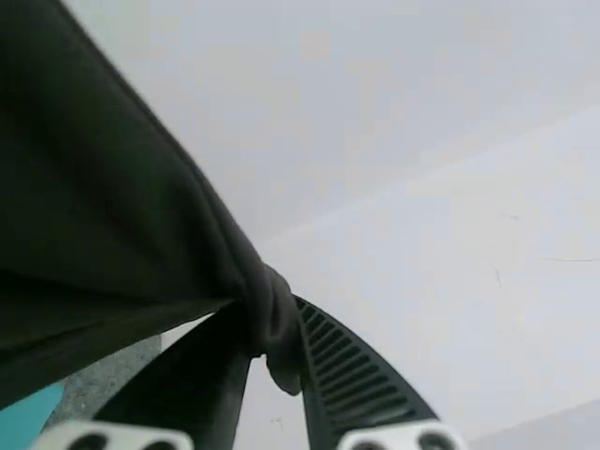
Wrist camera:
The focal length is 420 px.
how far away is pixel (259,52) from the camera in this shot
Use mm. 515
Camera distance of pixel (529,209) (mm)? 570
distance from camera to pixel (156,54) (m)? 0.508
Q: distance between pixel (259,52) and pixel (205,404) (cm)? 49.7
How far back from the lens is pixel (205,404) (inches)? 3.3
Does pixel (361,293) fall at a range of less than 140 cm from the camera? Yes
